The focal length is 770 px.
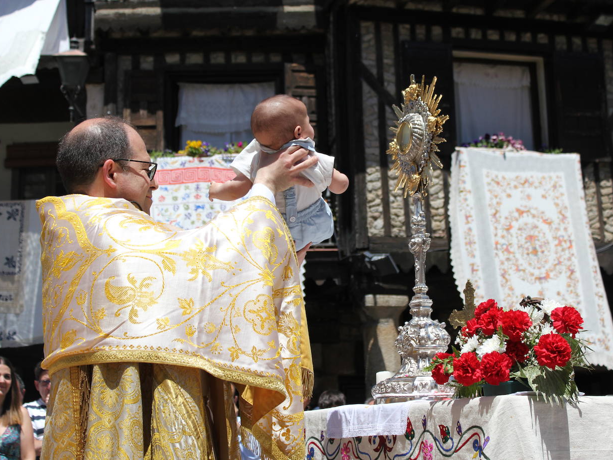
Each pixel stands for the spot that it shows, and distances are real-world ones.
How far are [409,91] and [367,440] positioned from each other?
1.91 meters

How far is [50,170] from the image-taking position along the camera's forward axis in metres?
12.7

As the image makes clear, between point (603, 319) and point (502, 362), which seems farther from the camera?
point (603, 319)

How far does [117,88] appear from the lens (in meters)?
11.4

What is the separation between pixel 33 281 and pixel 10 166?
3.03m

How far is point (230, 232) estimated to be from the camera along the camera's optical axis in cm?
236

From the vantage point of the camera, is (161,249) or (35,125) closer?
(161,249)

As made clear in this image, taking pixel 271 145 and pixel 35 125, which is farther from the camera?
pixel 35 125

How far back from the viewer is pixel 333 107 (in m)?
11.2

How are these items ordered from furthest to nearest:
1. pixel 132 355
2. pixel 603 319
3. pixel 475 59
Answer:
pixel 475 59, pixel 603 319, pixel 132 355

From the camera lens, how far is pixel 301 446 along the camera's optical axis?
2.27 metres

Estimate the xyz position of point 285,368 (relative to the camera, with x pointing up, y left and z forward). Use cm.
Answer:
(-42, 6, 233)

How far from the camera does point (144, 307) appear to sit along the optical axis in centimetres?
221

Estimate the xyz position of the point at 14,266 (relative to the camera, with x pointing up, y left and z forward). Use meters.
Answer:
(-0.50, 3.98, 10.48)

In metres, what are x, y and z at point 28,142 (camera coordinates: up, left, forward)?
(1.44, 4.60, 12.73)

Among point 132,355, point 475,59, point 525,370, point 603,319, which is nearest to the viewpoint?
point 132,355

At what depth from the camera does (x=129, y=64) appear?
37.5 ft

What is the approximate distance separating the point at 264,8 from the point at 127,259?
9486 millimetres

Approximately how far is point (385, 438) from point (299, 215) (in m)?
1.08

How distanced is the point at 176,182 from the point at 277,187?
7624 mm

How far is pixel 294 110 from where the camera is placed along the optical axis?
3.08 meters

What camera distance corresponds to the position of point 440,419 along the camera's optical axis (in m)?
3.15

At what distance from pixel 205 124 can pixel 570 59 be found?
5.50 m
